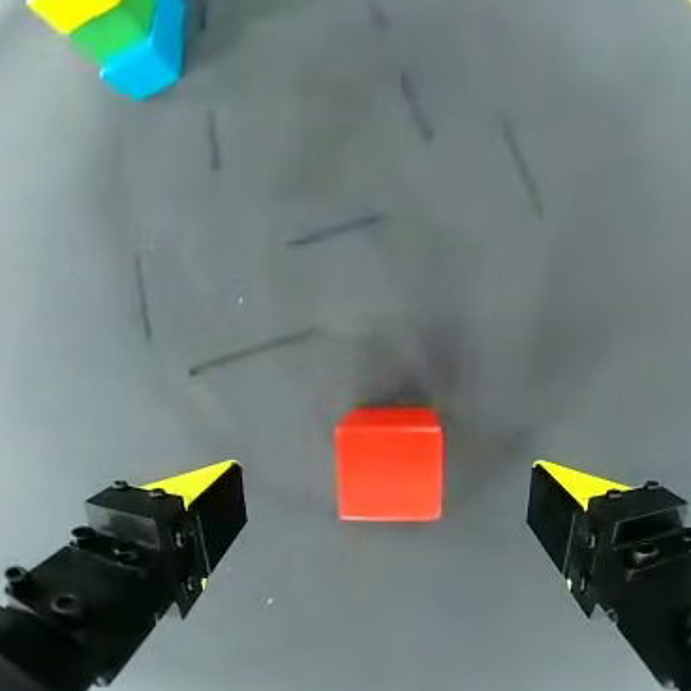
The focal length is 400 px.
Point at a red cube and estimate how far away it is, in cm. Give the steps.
Pixel: (391, 464)
Edges: (337, 463), (444, 463)
Size in the image = 444 − 337 = 107 px
Actual size ≈ 3.1 cm
Distance = focal length × actual size ÷ size in the image = 400 × 3.1 ÷ 107 = 11.6 cm
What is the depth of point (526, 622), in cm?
13.9
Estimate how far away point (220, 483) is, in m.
0.091
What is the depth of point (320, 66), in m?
0.139
